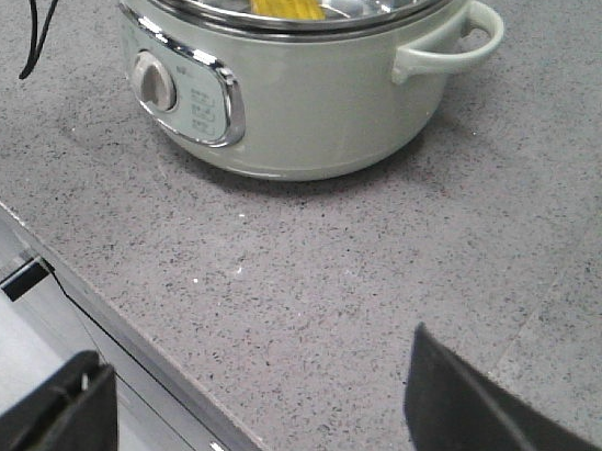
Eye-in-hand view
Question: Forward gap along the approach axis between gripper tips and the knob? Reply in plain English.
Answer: 25.9 centimetres from the fingertips.

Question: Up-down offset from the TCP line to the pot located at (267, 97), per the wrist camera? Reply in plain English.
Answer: Approximately 3.6 centimetres up.

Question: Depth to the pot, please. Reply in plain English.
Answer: Its depth is about 32.3 centimetres.

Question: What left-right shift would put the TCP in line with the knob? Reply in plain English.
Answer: Just about 6.5 centimetres to the left.

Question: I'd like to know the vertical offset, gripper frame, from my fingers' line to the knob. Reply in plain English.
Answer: Move 4.3 centimetres up.

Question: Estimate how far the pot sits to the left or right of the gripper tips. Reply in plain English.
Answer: Roughly 0.7 centimetres to the right.

